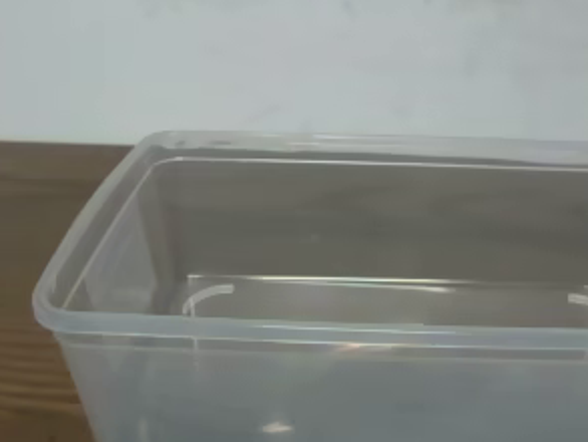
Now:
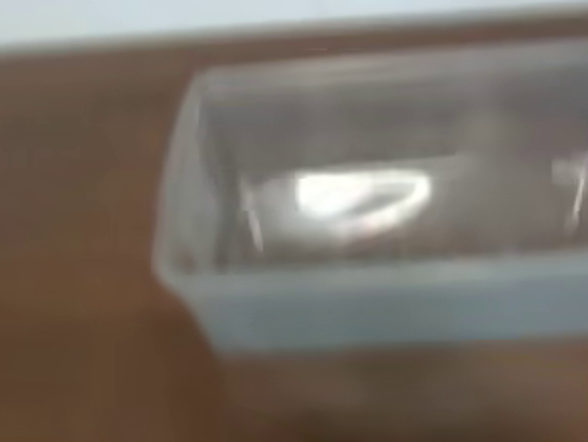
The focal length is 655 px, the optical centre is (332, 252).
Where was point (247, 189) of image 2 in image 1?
[192, 289]
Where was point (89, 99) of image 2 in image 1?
[32, 193]
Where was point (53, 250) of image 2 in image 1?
out of view
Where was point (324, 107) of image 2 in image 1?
[299, 188]
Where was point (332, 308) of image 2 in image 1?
[277, 395]
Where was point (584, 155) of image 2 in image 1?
out of view
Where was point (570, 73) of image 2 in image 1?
out of view
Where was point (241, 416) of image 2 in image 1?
out of view
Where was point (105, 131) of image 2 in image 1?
[39, 222]
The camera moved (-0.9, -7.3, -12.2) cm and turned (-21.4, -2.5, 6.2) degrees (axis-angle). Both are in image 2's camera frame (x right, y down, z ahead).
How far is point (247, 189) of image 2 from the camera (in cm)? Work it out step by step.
Match in image 1: (192, 289)
Lens distortion: small
Corrected for the turn = (192, 289) rotated by (21.4, 2.5, -6.2) degrees = (207, 53)
Parallax in y = 53 - 189 = -136 px
Pixels from centre = 53 - 252 = -199 px
Depth = (focal length * move down - pixels from centre * move ahead) / parallax = (655 * (-7.3) - (-199) * (-12.2)) / (-136) = (-4781.5 - 2427.8) / (-136) = -7209.3 / (-136) = 53.0 cm
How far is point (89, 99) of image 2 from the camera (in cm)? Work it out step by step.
Match in image 1: (32, 193)
Lens distortion: small
Corrected for the turn = (32, 193) rotated by (21.4, 2.5, -6.2) degrees = (19, -34)
Parallax in y = -34 - 99 = -133 px
Pixels from centre = -34 - 252 = -286 px
Depth = (focal length * move down - pixels from centre * move ahead) / parallax = (655 * (-7.3) - (-286) * (-12.2)) / (-133) = (-4781.5 - 3489.2) / (-133) = -8270.7 / (-133) = 62.2 cm
